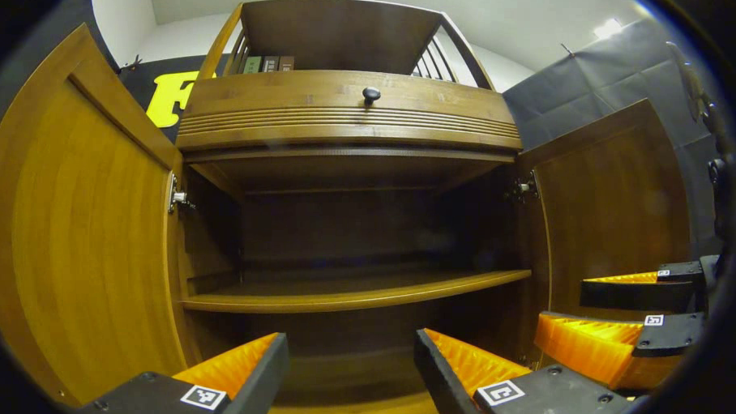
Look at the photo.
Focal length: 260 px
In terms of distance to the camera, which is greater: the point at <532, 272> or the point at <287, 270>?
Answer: That would be the point at <287, 270>.
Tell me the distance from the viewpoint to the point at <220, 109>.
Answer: It's roughly 31.3cm from the lens.
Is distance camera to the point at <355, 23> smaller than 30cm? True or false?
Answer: false
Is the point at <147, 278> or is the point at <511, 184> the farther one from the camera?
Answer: Probably the point at <511, 184>.
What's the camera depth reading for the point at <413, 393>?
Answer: 43.0cm.
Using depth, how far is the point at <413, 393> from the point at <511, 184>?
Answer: 54.0cm or so.
